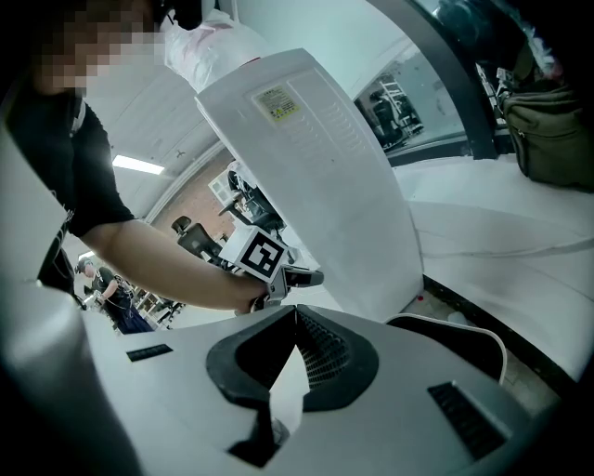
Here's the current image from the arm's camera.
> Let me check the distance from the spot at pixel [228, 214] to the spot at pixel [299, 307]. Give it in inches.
158 inches
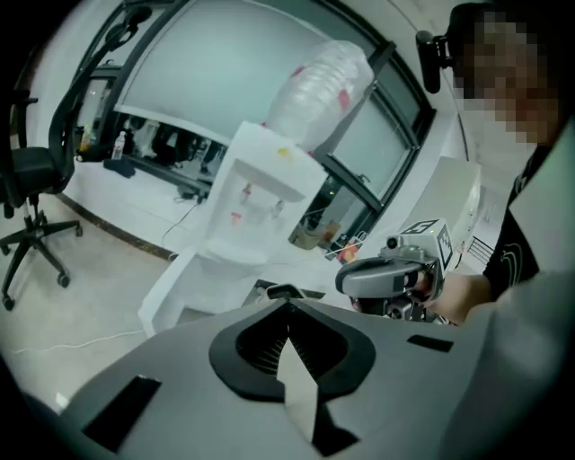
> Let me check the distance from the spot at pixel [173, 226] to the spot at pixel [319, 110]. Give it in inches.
34 inches
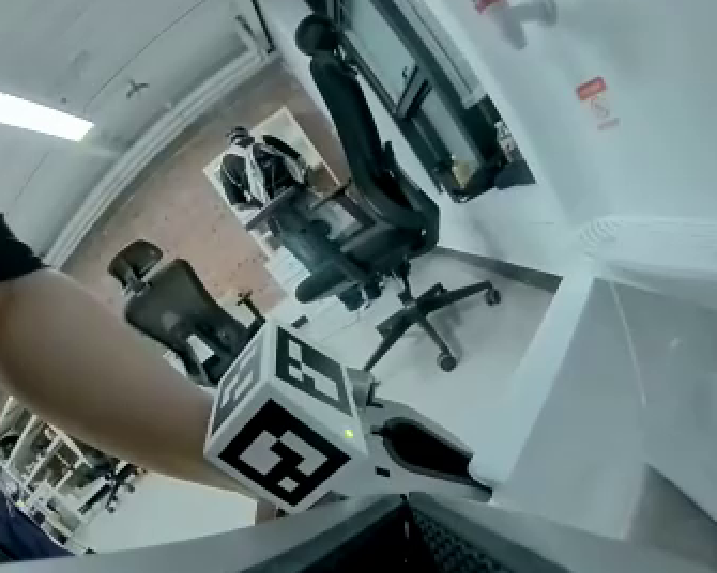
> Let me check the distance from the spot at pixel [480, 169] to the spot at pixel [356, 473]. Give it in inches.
59 inches
